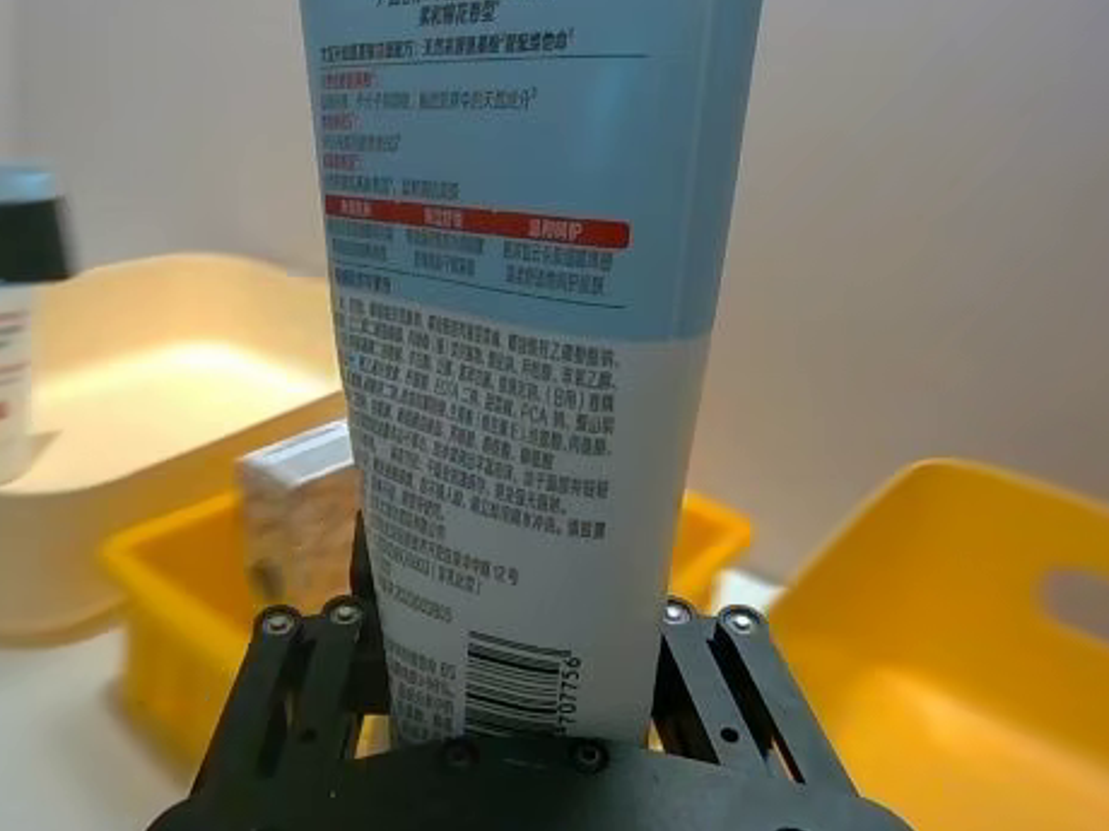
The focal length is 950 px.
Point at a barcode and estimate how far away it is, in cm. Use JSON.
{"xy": [519, 690], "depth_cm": 13.0}
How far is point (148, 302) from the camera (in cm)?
69.9
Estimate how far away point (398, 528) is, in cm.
13.2
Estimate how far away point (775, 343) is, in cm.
50.8
